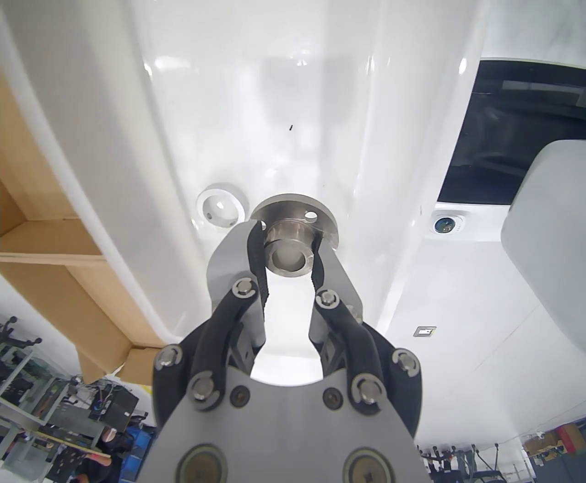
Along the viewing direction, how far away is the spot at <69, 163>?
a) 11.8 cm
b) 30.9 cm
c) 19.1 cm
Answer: a
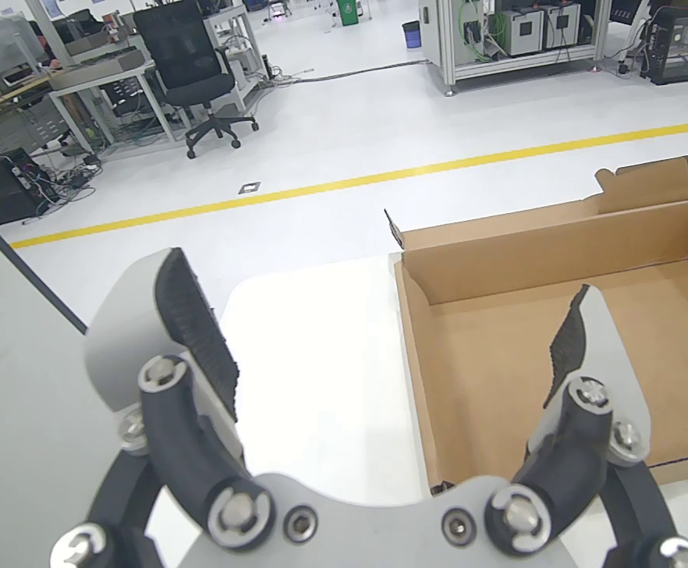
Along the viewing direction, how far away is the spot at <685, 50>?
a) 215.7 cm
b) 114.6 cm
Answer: a
